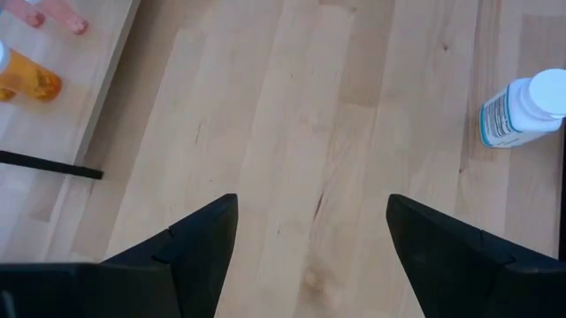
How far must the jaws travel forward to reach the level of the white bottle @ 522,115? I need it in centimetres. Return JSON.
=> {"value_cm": 14.3}
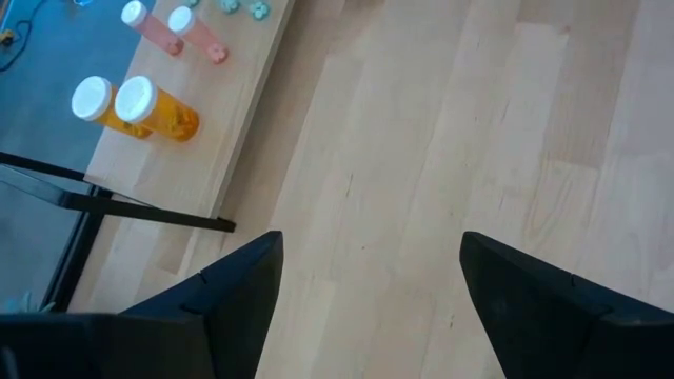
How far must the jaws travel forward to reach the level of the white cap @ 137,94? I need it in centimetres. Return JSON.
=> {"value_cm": 22.6}
